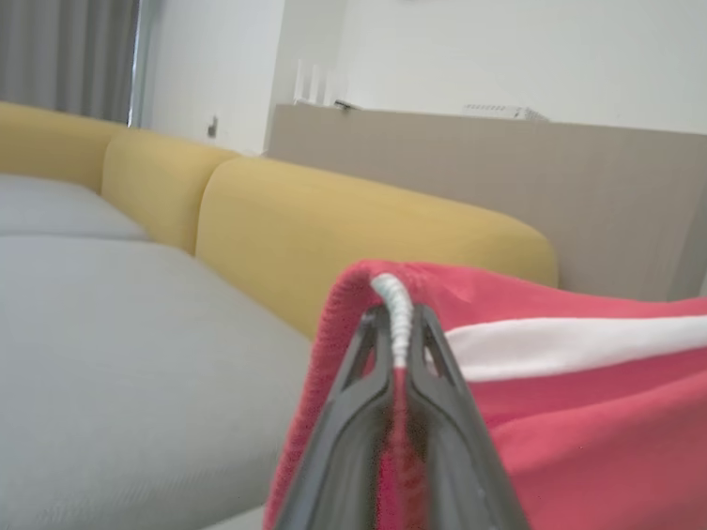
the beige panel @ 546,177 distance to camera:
96 cm
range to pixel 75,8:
299 cm
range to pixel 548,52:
124 cm
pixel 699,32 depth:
95 cm
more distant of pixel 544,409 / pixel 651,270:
Pixel 651,270
